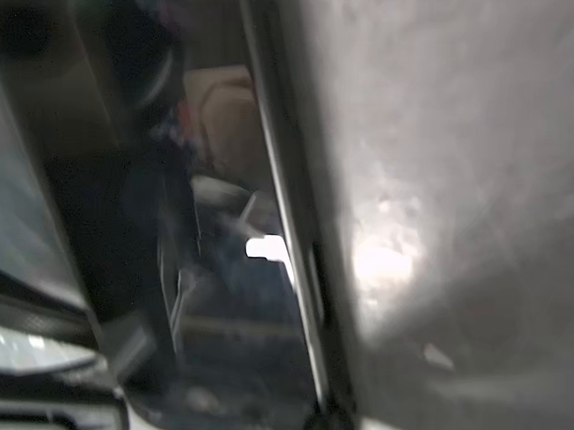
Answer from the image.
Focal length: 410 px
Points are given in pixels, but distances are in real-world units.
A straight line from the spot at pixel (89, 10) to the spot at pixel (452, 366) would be 9.4 centimetres long.
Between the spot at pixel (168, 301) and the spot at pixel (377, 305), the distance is 5.9 centimetres.
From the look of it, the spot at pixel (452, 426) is 7.5 centimetres from the camera.
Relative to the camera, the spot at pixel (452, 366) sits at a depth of 7.0 centimetres.
